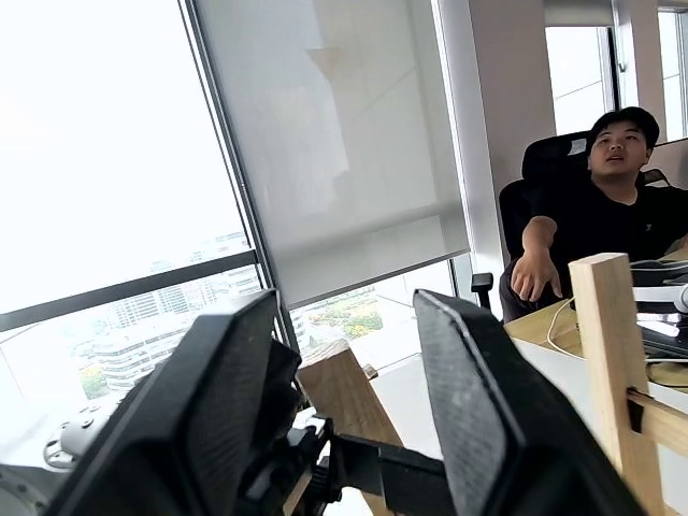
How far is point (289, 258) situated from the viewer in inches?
60.49

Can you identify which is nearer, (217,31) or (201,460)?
(201,460)

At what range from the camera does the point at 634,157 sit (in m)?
0.993

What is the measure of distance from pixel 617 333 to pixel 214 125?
144.6 cm

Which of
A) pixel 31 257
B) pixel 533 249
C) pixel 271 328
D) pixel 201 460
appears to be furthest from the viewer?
pixel 31 257

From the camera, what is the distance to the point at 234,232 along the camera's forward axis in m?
1.394

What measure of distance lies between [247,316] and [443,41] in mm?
1927

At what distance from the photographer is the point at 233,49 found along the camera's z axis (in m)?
1.328

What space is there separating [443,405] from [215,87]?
1.532 meters

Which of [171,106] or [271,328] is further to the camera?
[171,106]

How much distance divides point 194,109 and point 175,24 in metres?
0.300

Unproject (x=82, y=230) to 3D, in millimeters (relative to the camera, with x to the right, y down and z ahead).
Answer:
(-945, -170, 1180)

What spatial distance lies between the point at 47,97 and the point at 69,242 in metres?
0.494

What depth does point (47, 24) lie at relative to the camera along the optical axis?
1077 mm

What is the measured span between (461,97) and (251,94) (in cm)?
99.0

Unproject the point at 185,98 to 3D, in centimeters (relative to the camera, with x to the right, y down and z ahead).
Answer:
(-61.0, -68.8, 125.7)

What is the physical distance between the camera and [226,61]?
4.347 feet

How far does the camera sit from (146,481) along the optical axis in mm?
53

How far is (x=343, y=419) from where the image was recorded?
0.677ft

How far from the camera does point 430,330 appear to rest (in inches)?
3.40

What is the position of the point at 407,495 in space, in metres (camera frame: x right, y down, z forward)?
(0.031, 0.105, 0.158)

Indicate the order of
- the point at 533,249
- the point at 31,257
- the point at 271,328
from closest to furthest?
1. the point at 271,328
2. the point at 533,249
3. the point at 31,257

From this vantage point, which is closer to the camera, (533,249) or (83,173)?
(533,249)
